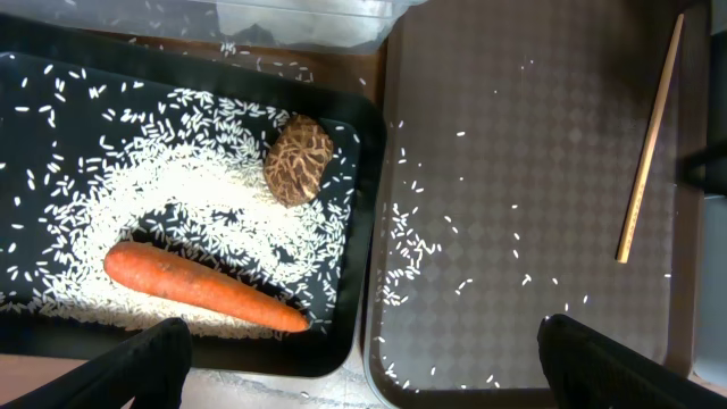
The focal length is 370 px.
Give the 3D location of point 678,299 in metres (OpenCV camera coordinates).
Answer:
(0.286, 0.086, 0.334)

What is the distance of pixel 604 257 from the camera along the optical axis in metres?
0.321

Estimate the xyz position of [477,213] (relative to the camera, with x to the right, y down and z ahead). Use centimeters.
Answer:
(9.0, 0.6, 30.0)

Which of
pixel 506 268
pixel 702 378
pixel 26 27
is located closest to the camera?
pixel 26 27

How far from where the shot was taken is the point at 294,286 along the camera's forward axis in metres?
0.271

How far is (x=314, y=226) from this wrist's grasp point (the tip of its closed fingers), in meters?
0.185

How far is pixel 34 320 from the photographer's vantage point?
23.8 centimetres

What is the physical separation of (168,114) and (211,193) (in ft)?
0.207

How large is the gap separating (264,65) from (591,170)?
0.941 feet

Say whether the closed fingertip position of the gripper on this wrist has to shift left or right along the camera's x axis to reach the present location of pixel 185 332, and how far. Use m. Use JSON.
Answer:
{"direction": "left", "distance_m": 0.045}

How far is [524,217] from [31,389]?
0.376 metres

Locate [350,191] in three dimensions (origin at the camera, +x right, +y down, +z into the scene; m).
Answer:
(-0.012, -0.011, 0.282)

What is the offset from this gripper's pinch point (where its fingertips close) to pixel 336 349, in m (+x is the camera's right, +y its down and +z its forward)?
(-0.020, 0.068, 0.164)

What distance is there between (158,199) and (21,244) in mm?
88

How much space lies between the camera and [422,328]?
0.289 metres

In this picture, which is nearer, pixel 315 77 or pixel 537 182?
pixel 315 77

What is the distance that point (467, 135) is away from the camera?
0.984 feet

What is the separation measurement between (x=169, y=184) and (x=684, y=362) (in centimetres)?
45.8

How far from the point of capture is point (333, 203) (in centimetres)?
27.8

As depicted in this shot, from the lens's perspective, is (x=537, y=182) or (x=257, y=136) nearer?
(x=257, y=136)

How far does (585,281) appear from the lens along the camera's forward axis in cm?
31.7

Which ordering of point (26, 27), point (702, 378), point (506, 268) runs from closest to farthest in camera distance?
point (26, 27), point (506, 268), point (702, 378)

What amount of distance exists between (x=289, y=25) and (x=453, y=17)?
0.139 metres

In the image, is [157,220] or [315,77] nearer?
[157,220]

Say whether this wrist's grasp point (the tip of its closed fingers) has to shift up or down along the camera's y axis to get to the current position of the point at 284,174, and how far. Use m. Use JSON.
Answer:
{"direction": "up", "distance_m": 0.055}

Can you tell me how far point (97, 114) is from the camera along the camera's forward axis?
24.9cm

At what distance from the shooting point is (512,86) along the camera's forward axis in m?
0.309
